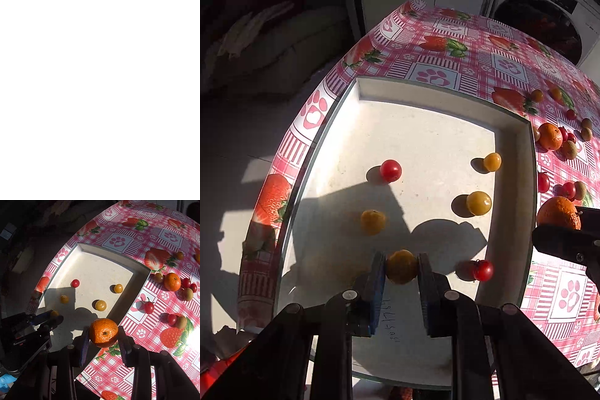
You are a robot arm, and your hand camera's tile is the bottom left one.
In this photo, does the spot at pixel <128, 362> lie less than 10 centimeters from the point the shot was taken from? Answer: Yes
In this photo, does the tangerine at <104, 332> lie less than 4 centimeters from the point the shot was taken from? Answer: No
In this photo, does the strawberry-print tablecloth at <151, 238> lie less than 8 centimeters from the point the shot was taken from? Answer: No
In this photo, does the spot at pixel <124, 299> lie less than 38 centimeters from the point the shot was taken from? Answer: Yes
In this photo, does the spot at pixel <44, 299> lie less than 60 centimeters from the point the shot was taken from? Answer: Yes
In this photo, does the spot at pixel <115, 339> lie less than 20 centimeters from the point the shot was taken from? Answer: Yes
